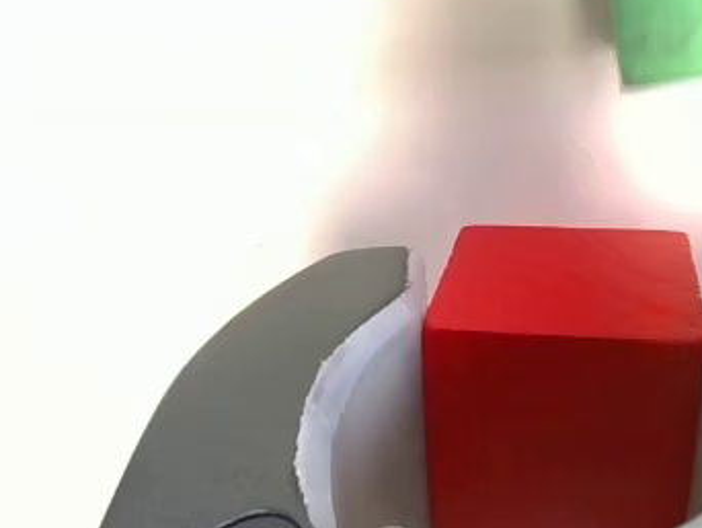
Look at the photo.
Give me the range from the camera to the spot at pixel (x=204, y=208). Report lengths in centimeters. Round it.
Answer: about 20 cm
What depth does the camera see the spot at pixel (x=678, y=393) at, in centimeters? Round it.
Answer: about 10 cm
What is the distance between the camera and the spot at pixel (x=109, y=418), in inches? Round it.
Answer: about 9 in
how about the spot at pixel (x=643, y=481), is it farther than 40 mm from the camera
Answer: yes
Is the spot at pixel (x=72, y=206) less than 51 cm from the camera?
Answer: yes
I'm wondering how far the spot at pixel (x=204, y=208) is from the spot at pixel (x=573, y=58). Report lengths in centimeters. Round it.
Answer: about 9 cm
